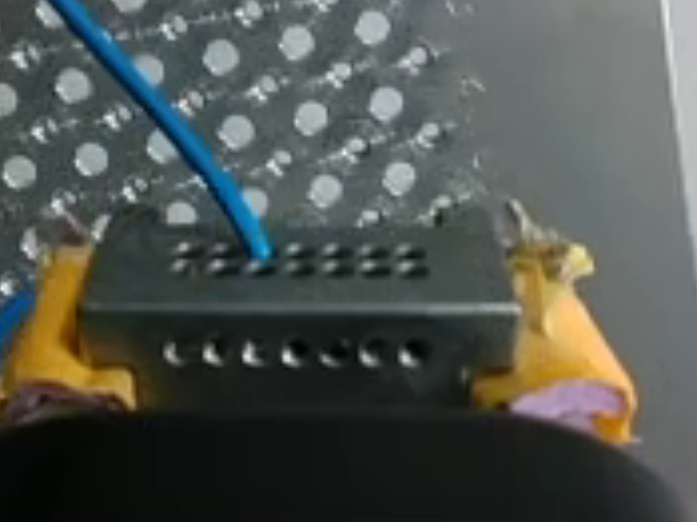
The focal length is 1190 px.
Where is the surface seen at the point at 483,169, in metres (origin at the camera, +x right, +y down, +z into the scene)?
(0.036, -0.024, 0.316)

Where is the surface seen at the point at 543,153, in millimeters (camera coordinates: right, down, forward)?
(51, -28, 315)

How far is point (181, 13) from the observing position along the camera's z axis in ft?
1.003

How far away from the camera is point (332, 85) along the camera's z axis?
311 millimetres

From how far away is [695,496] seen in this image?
34.2 centimetres

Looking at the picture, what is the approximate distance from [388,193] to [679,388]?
0.317 ft

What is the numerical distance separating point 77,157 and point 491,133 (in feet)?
0.363

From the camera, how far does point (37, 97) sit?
0.313 m

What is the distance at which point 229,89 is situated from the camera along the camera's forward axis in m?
0.311

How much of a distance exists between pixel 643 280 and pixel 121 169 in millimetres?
143

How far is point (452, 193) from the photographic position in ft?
1.045

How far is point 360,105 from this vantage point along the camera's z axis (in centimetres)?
31.2

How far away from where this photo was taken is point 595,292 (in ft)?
1.069

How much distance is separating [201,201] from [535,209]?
0.294 feet

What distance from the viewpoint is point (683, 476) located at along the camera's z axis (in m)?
0.340

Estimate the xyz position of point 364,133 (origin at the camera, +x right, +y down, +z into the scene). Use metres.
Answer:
(0.004, -0.034, 0.314)
